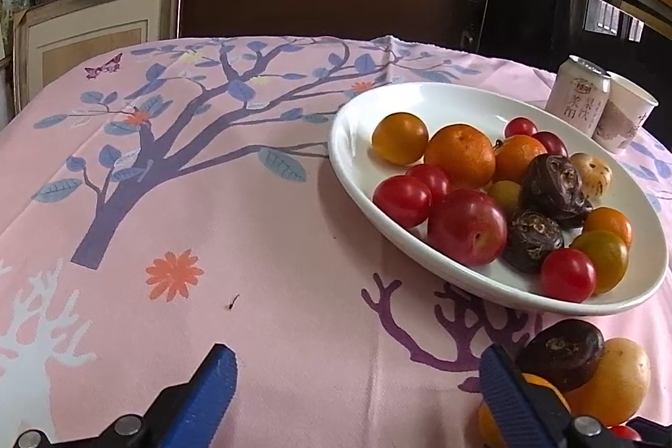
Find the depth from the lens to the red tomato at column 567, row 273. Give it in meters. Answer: 0.165 meters
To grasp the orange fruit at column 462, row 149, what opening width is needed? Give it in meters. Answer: 0.044 meters
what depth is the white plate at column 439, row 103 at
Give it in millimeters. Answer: 312 millimeters
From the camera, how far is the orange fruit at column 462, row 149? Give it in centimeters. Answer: 21.5 centimeters
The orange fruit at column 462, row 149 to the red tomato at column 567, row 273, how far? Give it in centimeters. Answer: 9.7 centimeters
